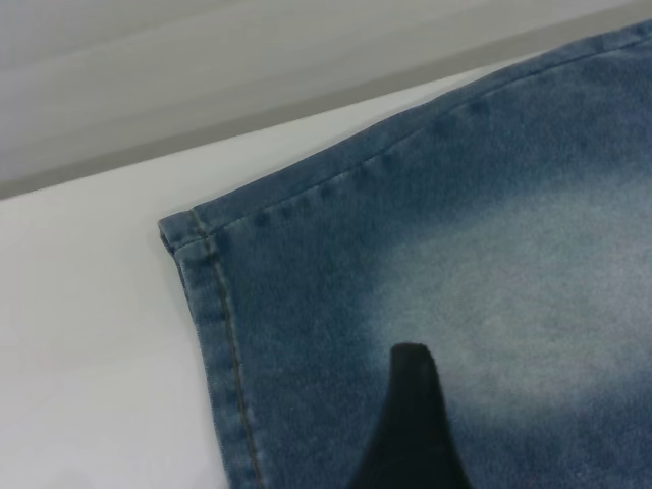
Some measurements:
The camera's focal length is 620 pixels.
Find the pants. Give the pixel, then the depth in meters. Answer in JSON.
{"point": [428, 284], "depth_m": 0.294}
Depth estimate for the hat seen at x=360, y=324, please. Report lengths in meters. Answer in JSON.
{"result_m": null}
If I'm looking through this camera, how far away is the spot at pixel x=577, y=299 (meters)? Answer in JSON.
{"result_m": 0.291}
